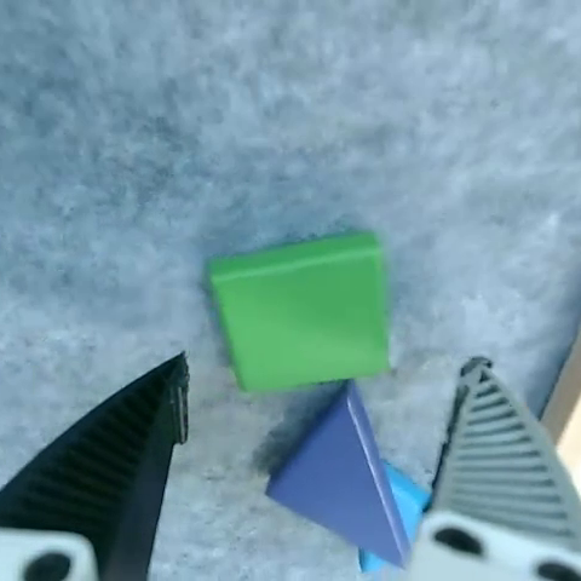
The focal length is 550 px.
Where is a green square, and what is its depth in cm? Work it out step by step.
Location: (300, 305)
Endpoints: (224, 327), (384, 300)
Apparent size = √((384 - 224)² + (327 - 300)²) = 162 px
Physical size ≈ 3.4 cm
Distance from the camera = focal length × physical size / apparent size = 550 × 3.4 / 162 = 11.5 cm
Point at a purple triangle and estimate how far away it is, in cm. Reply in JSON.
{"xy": [333, 481], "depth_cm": 14.8}
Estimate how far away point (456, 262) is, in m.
0.119
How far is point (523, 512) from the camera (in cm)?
7.9
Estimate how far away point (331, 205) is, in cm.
11.1
